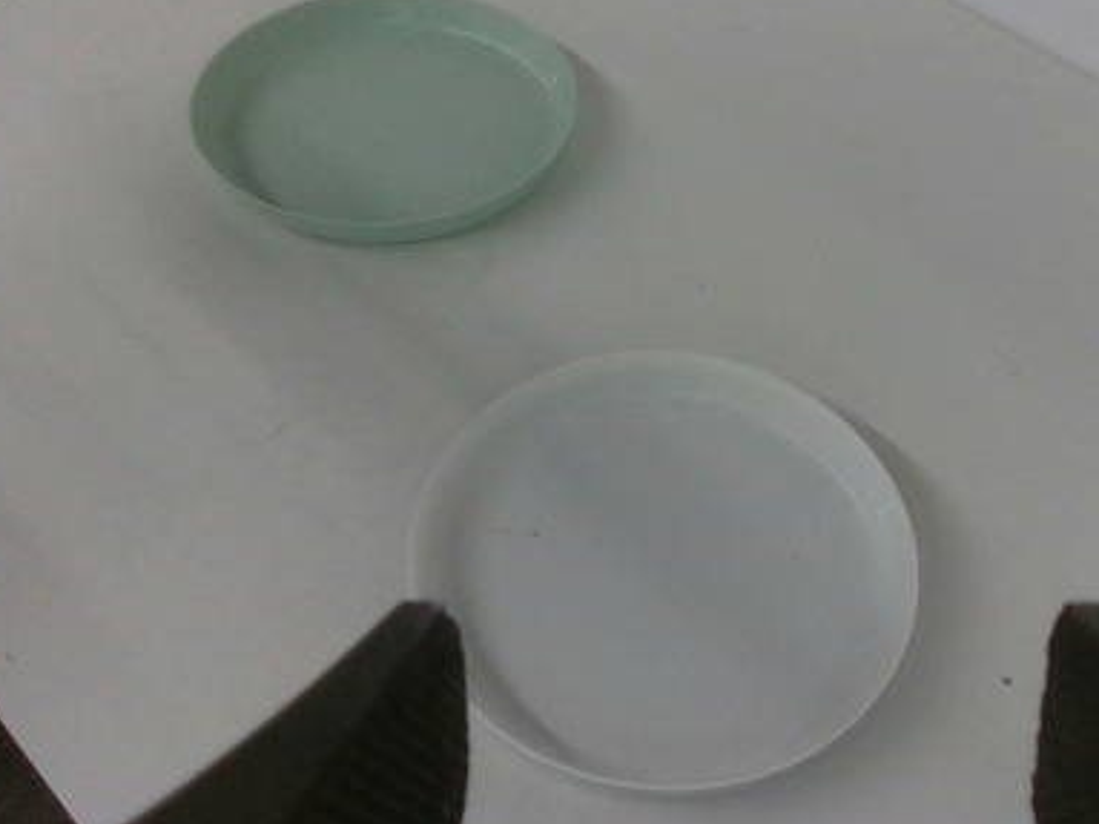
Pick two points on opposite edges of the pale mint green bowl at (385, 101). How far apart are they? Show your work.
Physical size ≈ 18.4 cm
Edges: (190, 114), (575, 114)
Size in the image = 575 - 190 = 385 px
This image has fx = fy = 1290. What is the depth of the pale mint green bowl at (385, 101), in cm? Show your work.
Depth = focal length × physical size / size in the image = 1290 × 18.4 / 385 = 61.7 cm
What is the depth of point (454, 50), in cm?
69.2
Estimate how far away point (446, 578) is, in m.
0.469
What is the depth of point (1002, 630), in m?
0.477
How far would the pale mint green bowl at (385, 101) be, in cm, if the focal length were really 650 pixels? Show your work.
Depth = focal length × physical size / size in the image = 650 × 18.4 / 385 = 31.1 cm
